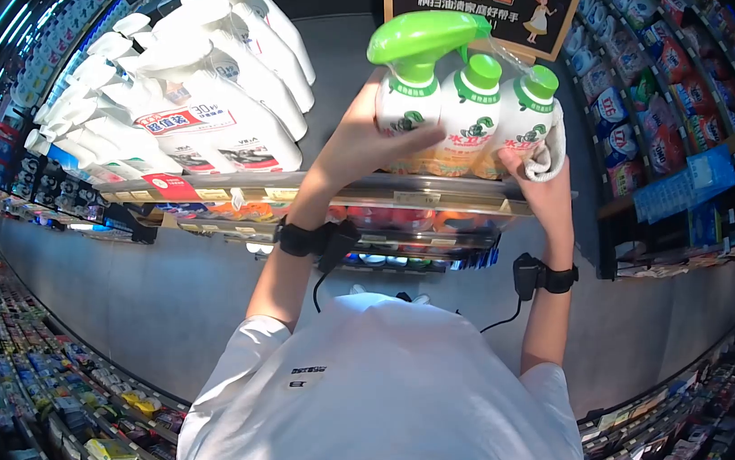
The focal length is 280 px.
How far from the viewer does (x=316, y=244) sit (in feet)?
1.05

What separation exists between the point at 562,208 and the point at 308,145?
360 millimetres

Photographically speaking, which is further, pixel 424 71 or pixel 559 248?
pixel 559 248

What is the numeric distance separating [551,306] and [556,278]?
0.05 meters

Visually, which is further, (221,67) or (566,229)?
(566,229)

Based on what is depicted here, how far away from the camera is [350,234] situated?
0.32 m

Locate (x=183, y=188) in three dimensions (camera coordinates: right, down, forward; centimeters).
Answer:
(-31.7, -7.2, 39.8)

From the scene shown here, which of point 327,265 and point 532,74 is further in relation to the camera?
point 327,265

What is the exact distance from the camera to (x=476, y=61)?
7.44 inches

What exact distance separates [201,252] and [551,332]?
1965mm

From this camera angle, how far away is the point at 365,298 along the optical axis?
0.53 metres

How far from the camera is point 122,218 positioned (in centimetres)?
134.2

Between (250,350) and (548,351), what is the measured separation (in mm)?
424

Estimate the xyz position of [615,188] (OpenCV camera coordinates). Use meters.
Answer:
(1.636, -0.272, 1.257)

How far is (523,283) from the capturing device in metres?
0.34

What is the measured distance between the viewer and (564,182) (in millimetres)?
265

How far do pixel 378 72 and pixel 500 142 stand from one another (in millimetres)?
148

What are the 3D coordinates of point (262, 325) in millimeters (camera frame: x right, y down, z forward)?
(-135, 123, 323)

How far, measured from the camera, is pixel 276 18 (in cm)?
26.4

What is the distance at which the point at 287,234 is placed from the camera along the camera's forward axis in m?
0.31

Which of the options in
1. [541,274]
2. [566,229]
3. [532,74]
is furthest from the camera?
[541,274]

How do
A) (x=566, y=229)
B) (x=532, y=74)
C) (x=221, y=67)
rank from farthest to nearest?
(x=566, y=229) > (x=221, y=67) > (x=532, y=74)

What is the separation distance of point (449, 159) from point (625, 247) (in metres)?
1.80
